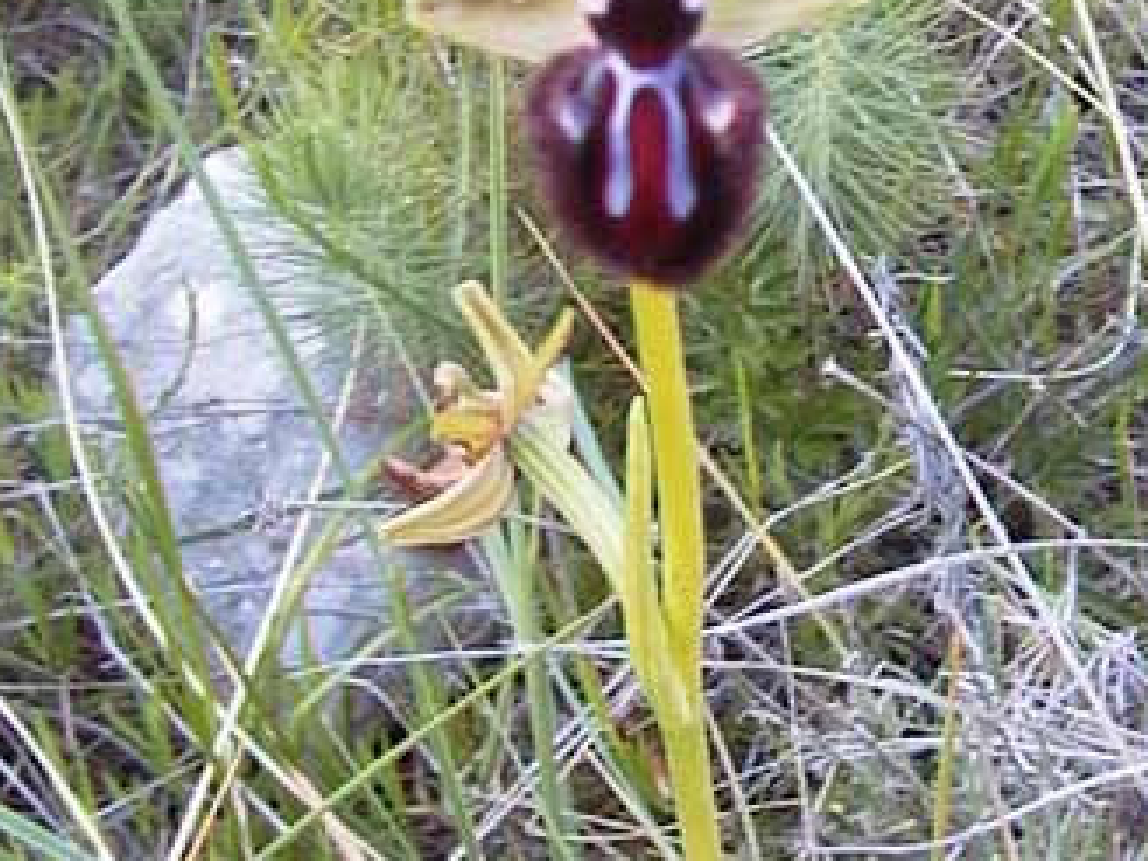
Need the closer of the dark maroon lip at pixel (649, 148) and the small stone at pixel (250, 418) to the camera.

the dark maroon lip

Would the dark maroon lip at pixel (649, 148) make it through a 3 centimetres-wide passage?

yes

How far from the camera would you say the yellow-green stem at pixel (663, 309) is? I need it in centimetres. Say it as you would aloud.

thirty centimetres

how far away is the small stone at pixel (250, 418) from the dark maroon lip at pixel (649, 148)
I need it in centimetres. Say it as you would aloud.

eighteen centimetres

